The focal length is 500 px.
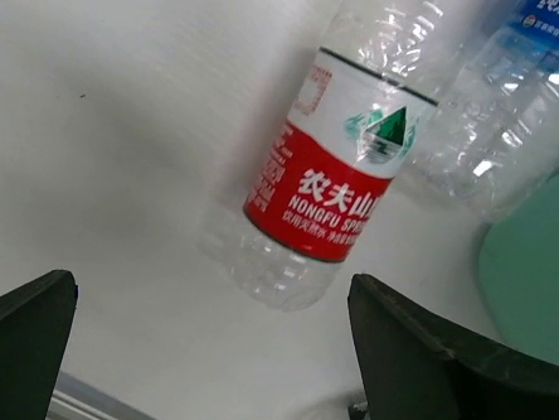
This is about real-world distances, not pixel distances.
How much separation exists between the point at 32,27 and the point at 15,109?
0.045 m

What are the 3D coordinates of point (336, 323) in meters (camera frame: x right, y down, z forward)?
(0.038, 0.077, 0.340)

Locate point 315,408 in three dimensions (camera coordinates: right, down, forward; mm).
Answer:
(27, 148, 369)

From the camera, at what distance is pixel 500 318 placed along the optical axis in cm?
34.0

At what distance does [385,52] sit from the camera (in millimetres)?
224

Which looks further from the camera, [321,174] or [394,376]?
[321,174]

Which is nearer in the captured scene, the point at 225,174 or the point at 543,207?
the point at 225,174

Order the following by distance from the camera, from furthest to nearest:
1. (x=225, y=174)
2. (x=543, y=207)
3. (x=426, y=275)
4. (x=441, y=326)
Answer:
(x=426, y=275) > (x=543, y=207) > (x=225, y=174) > (x=441, y=326)

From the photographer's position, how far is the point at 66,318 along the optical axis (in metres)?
0.137

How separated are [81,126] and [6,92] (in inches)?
1.67

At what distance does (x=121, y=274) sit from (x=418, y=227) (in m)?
0.189

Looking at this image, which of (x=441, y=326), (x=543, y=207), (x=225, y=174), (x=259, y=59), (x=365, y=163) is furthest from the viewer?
(x=543, y=207)

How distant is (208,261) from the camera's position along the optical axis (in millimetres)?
309

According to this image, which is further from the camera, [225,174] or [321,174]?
[225,174]

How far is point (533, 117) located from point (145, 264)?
22.6cm

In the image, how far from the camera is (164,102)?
0.267 metres

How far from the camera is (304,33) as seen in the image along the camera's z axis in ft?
0.863

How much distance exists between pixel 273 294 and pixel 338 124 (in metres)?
0.092

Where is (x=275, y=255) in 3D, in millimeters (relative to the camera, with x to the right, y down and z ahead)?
(-3, 23, 248)

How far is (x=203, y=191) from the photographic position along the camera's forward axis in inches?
11.44

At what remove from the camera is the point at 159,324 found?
323mm

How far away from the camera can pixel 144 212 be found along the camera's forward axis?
0.291m

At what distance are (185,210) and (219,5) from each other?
115 mm
